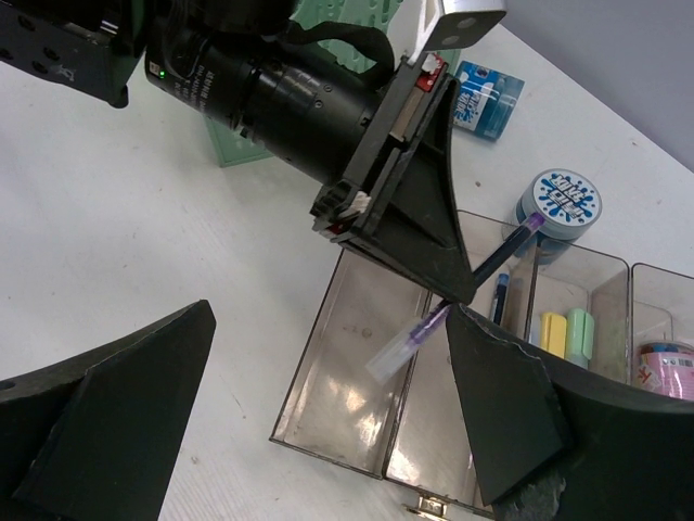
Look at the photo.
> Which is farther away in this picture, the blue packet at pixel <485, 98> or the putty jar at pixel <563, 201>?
the blue packet
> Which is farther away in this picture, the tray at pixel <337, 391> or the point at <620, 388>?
the tray at pixel <337, 391>
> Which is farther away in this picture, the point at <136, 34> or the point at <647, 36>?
the point at <647, 36>
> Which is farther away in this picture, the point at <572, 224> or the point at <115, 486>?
the point at <572, 224>
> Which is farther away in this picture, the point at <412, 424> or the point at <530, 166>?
the point at <530, 166>
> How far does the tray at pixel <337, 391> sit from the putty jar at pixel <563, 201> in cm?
25.6cm
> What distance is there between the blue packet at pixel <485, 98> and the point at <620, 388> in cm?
41.8cm
